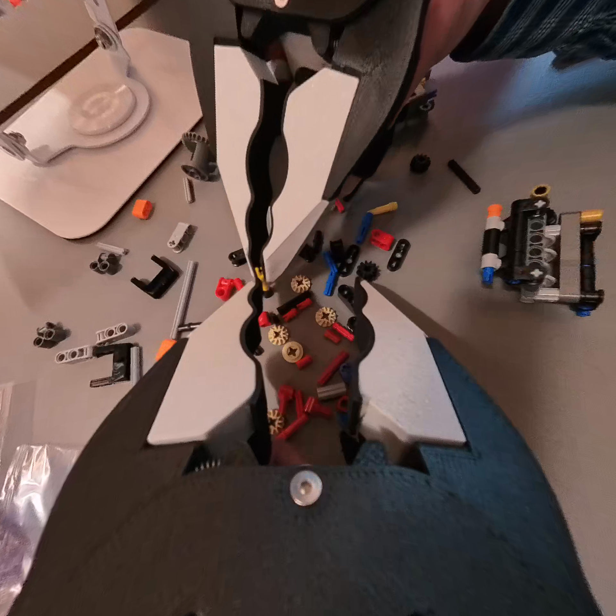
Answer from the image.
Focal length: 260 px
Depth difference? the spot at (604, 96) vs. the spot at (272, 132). 3.1 inches
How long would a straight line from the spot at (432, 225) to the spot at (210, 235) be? 6.2 inches
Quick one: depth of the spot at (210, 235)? 7.5 inches
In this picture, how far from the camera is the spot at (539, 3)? 4.8 inches
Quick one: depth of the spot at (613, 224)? 6.5 inches
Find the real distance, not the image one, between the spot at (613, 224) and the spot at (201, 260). 10.7 inches
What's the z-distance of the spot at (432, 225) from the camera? 7.0 inches
